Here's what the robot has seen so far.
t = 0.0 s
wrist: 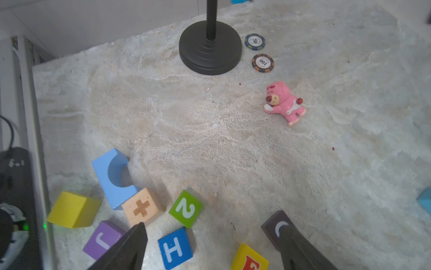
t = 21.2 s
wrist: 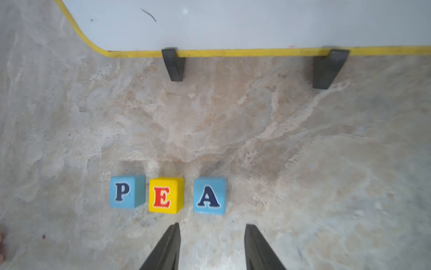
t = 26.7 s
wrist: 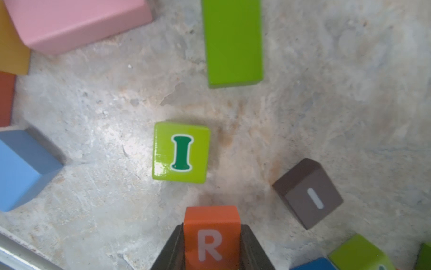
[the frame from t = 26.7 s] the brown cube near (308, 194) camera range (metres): 0.098
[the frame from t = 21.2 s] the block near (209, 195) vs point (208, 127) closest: block near (209, 195)
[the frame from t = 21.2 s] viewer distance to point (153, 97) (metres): 0.186
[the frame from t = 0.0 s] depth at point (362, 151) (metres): 0.242
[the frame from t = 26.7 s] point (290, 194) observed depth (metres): 0.097
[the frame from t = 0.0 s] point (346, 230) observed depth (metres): 0.198
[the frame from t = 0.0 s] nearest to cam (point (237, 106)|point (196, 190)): point (196, 190)
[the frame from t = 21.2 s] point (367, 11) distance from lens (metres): 0.112
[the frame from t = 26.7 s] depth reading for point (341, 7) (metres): 0.102
